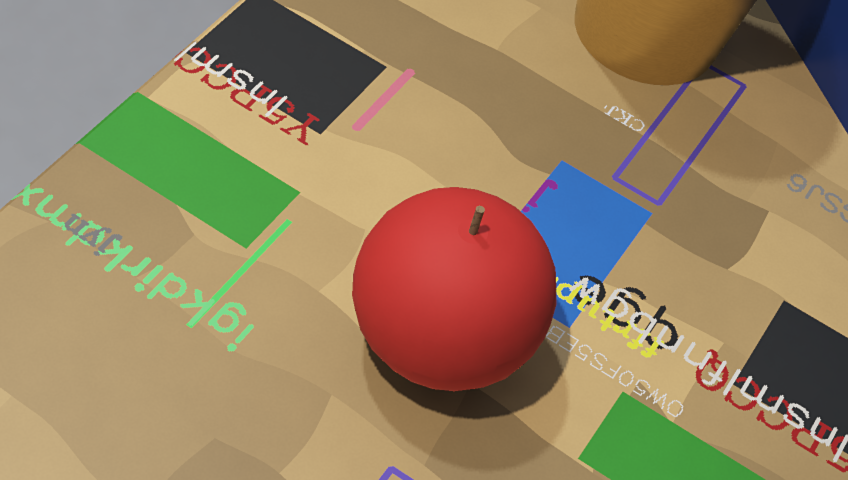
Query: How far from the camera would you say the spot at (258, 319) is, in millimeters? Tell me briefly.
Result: It's roughly 462 mm from the lens.
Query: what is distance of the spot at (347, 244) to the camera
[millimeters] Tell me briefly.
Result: Somewhere near 485 mm.
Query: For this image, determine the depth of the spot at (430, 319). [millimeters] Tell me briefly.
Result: The depth is 419 mm.
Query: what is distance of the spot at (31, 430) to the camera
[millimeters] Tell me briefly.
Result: The camera is 426 mm from the spot at (31, 430).
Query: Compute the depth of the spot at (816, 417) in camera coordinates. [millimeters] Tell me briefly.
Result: Maybe 476 mm.
